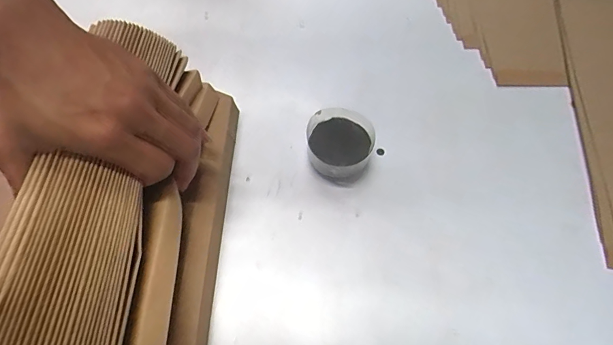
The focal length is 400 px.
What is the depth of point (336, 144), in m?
0.356
